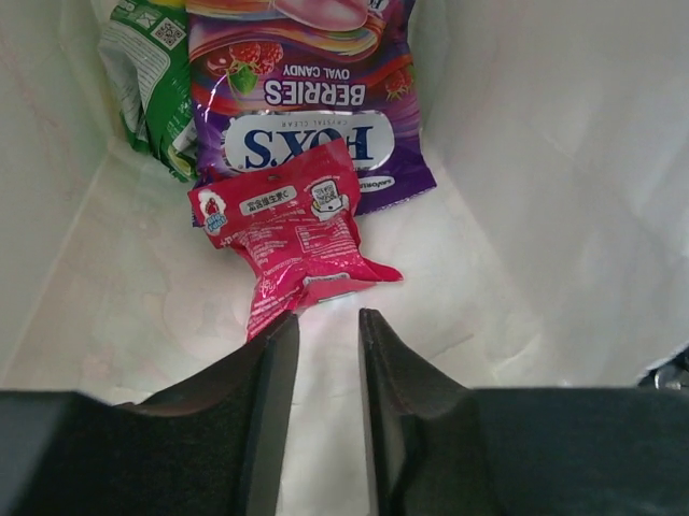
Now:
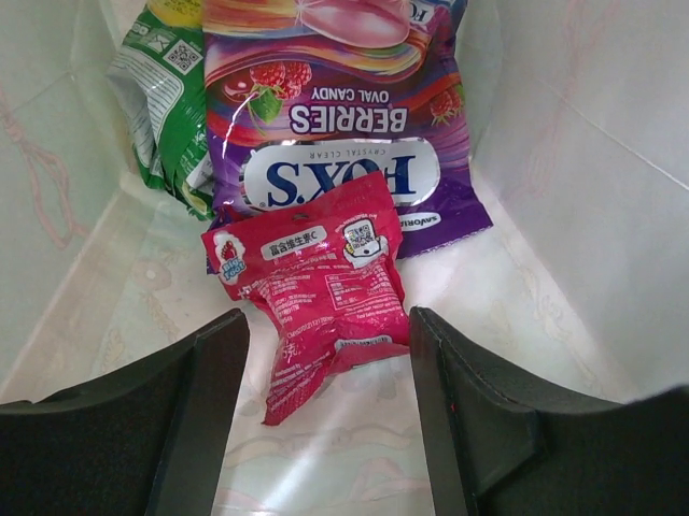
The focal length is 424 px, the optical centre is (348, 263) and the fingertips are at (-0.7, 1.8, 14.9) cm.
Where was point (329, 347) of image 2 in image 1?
[299, 283]
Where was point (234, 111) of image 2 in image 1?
[215, 84]
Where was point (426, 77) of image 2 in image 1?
[382, 58]
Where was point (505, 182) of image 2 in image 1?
[447, 149]
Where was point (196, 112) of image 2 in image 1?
[181, 83]
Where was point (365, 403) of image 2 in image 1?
[329, 329]
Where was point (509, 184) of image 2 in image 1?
[451, 151]
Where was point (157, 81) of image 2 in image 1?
[146, 54]
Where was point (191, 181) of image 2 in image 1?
[177, 144]
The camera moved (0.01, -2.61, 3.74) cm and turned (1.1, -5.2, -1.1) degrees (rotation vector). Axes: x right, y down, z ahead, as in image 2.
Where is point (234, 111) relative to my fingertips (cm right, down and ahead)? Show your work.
Same point in image 1: (215, 84)
Lens distortion: too large to triangulate
Depth ≈ 17.4 cm
Right of the camera = (x − centre x) × depth ÷ focal length = (234 − 348) × 17.4 ÷ 424 = -4.7 cm
Down from the camera = (y − centre y) × depth ÷ focal length = (111 − 263) × 17.4 ÷ 424 = -6.2 cm
Offset = (right, down, depth) − fingertips = (-4.7, -6.2, 17.4) − (-0.7, 1.8, 14.9) = (-4.0, -8.0, 2.5) cm
Would the fingertips close on that exact spot? no
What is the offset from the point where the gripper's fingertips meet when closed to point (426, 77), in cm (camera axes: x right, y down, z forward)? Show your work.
Same point in image 1: (382, 58)
Lens distortion: too large to triangulate
Depth ≈ 19.3 cm
Right of the camera = (x − centre x) × depth ÷ focal length = (426 − 348) × 19.3 ÷ 424 = 3.6 cm
Down from the camera = (y − centre y) × depth ÷ focal length = (77 − 263) × 19.3 ÷ 424 = -8.5 cm
Offset = (right, down, depth) − fingertips = (3.6, -8.5, 19.3) − (-0.7, 1.8, 14.9) = (4.3, -10.3, 4.4) cm
Would the fingertips close on that exact spot? no
